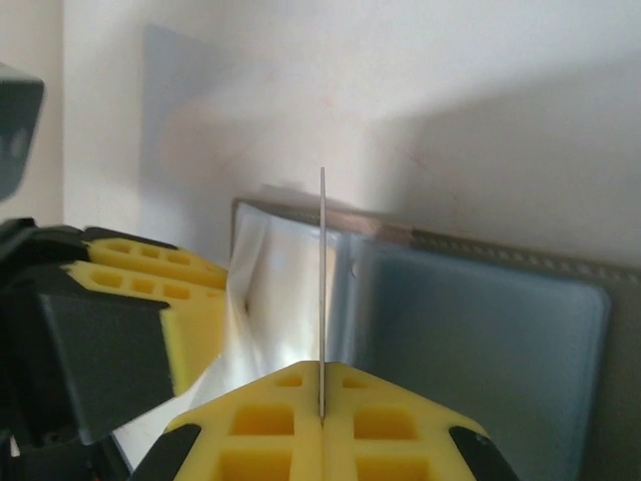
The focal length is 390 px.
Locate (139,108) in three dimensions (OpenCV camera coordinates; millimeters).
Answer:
(-134, -99, 292)

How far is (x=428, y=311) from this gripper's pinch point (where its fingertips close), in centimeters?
3.6

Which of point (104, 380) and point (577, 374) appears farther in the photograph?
point (104, 380)

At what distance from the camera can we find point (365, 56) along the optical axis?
12.5 cm

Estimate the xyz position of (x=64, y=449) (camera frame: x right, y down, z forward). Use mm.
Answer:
(-237, 195, 364)

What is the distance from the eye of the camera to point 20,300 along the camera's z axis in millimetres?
116

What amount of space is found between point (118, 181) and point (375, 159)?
11.34 inches

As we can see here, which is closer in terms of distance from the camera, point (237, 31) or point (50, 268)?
point (50, 268)

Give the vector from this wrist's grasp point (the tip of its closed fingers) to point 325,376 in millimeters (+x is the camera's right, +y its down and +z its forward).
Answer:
(0, -6, -12)

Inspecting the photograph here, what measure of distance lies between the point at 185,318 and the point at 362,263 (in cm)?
6.1

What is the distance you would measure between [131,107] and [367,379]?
306mm

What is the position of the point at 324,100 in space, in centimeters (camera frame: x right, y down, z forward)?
(0.2, -5.0, 14.0)

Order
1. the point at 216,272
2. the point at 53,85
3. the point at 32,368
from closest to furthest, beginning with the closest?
1. the point at 32,368
2. the point at 216,272
3. the point at 53,85

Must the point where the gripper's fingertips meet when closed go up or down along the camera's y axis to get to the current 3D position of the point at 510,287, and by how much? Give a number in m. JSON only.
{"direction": "up", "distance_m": 0.023}

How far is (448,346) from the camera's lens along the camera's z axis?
10.5 cm

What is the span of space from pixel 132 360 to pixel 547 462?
4.70 inches

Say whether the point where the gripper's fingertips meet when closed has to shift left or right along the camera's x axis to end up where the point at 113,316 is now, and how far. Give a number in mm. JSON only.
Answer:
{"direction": "left", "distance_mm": 65}

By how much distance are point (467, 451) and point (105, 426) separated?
0.125m

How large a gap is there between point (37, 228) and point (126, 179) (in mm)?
172

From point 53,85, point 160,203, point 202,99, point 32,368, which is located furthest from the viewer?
point 53,85

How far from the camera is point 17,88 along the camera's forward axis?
11.9cm

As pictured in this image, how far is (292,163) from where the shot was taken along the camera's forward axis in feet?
0.507

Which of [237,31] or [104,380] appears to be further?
[237,31]

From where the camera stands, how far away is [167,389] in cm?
13.5

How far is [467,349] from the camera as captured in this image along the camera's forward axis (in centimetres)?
10.1

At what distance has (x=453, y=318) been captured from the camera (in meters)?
0.104

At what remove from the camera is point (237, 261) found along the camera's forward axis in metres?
0.169
